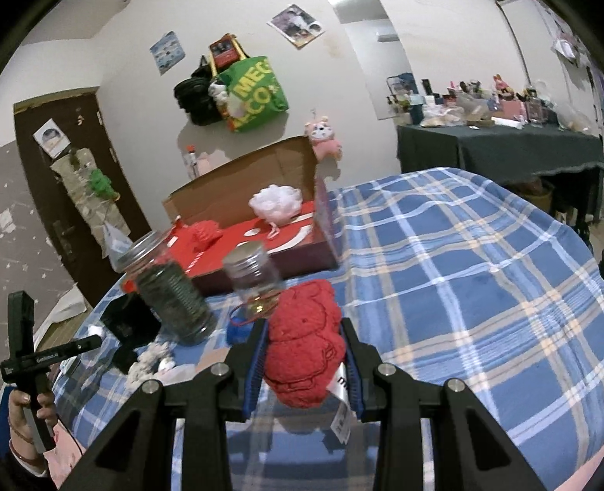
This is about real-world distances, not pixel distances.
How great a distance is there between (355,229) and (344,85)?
1.151 metres

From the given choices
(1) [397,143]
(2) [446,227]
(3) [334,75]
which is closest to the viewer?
(2) [446,227]

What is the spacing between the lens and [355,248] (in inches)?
11.13

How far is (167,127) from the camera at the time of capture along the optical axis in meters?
1.228

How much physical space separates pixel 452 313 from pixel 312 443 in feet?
0.454

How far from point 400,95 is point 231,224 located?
1.186 m

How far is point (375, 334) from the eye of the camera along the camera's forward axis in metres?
0.170

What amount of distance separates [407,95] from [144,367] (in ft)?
4.644

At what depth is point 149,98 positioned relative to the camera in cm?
111.5

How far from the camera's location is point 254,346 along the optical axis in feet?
0.296

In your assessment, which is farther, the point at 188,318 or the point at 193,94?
the point at 193,94

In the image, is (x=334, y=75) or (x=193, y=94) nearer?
(x=193, y=94)

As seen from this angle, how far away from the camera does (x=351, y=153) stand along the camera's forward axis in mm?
1269

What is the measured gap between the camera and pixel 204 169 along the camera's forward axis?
1.289 m

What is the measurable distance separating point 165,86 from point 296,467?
1758mm

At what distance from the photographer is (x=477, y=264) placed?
0.605 ft

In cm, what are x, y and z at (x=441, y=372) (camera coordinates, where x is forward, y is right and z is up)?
(12.0, 9.3, -8.1)

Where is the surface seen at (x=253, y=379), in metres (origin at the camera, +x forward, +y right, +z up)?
(0.076, -0.018, -0.048)

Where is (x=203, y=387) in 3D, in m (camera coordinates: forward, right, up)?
(0.063, -0.033, -0.046)

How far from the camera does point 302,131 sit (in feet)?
4.035

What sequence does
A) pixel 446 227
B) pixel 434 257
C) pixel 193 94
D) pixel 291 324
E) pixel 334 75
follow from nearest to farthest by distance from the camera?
pixel 291 324 < pixel 434 257 < pixel 446 227 < pixel 193 94 < pixel 334 75

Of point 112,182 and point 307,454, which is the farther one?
point 112,182

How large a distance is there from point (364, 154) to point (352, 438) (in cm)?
136.5
